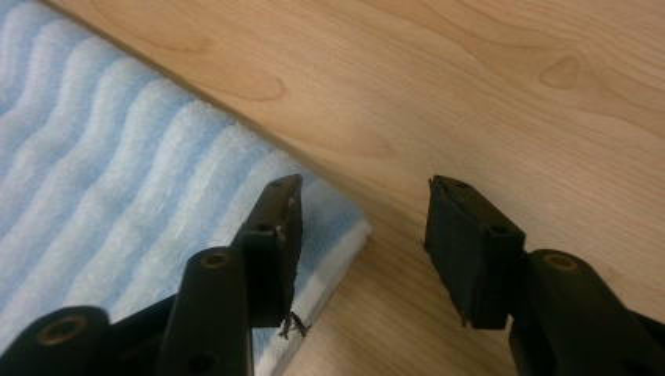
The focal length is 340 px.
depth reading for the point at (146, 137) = 13.7 cm
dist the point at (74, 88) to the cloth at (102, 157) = 3.4 cm
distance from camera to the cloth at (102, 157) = 14.2 cm
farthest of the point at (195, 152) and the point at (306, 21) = the point at (306, 21)
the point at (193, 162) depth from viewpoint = 11.8 cm
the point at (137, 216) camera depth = 12.4 cm
